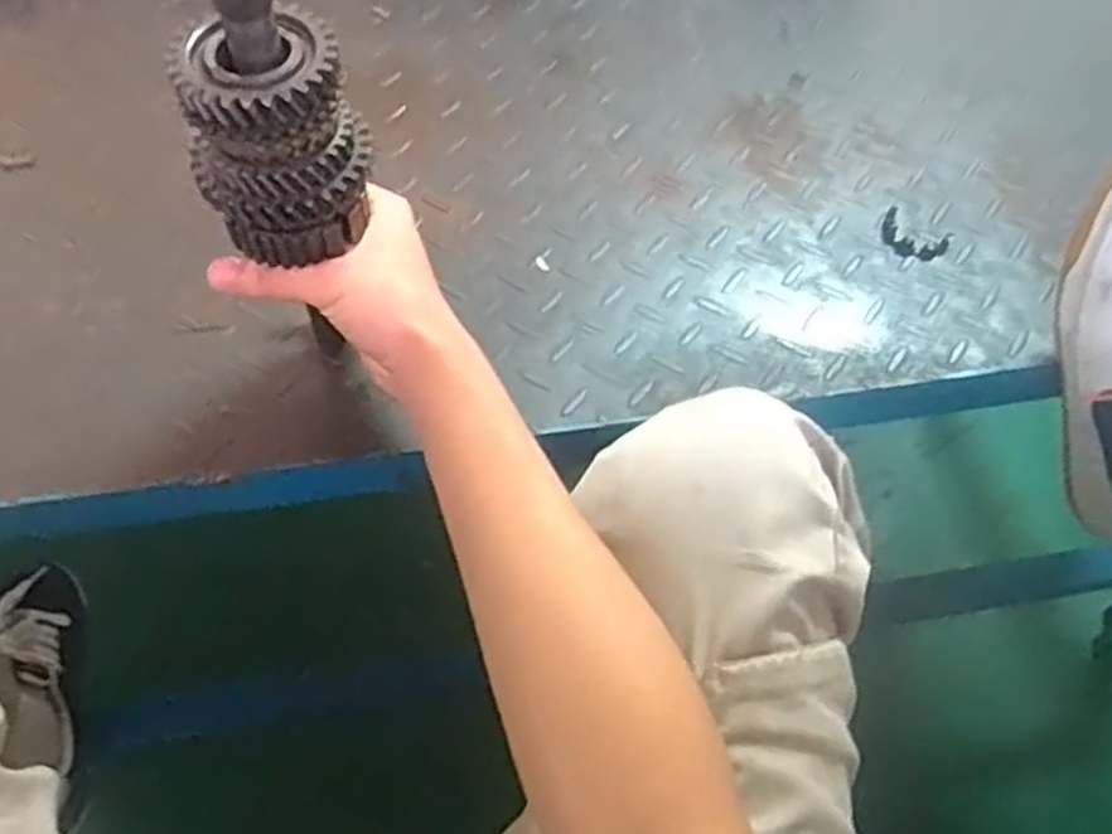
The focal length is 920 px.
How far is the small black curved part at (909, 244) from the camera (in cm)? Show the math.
Opposite edges: (881, 221), (945, 254)
Actual size ≈ 4.6 cm
Size in the image = sqrt((945 - 881)^2 + (254 - 221)^2) = 72 px
Distance = focal length * actual size / size in the image = 920 * 4.6 / 72 = 58.8 cm
